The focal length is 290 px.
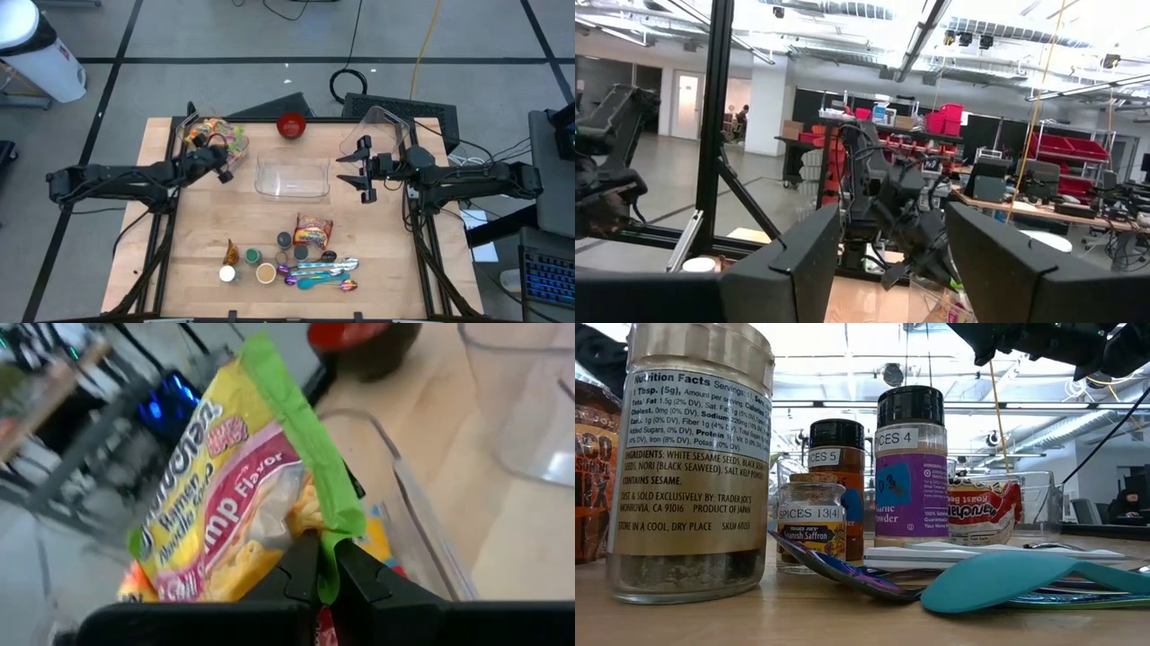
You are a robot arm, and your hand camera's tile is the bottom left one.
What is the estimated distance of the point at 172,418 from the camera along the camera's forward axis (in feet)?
6.903

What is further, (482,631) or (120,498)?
(120,498)

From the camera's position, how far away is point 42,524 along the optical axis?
9.754ft

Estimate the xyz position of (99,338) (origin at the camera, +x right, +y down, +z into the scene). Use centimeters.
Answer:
(-137.8, -108.2, 209.2)

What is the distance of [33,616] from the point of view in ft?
6.704

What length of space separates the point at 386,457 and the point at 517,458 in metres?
0.090

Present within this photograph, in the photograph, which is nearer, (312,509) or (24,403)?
(312,509)

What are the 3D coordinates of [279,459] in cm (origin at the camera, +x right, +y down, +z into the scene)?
(-0.4, -1.0, 11.1)

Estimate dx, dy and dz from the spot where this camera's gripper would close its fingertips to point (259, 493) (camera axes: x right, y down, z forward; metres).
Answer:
(-0.022, -0.017, 0.004)

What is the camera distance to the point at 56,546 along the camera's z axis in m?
2.517

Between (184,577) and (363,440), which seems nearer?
(184,577)

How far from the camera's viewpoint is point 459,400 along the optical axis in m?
0.244

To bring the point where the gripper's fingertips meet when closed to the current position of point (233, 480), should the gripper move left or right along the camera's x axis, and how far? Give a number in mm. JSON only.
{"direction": "left", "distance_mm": 34}

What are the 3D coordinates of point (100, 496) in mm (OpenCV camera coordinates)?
(-1582, 78, 2420)

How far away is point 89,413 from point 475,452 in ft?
8.359

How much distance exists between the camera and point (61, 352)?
78.75 inches

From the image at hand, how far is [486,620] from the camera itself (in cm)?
3.4

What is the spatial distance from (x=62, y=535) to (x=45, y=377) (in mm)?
1371

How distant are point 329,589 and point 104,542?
2450 mm

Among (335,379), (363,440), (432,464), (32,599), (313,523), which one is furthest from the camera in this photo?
(32,599)

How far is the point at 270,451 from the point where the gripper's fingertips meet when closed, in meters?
0.038

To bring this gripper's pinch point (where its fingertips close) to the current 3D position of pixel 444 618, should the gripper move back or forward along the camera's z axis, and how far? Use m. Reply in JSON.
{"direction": "back", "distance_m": 0.075}

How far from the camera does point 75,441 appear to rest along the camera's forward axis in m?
2.061

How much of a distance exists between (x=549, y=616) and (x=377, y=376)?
31.0 centimetres

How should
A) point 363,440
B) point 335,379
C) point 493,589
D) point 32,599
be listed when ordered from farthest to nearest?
1. point 32,599
2. point 335,379
3. point 363,440
4. point 493,589

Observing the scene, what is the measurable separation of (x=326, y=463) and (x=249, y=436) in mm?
39

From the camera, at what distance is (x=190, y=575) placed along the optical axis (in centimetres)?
13.3
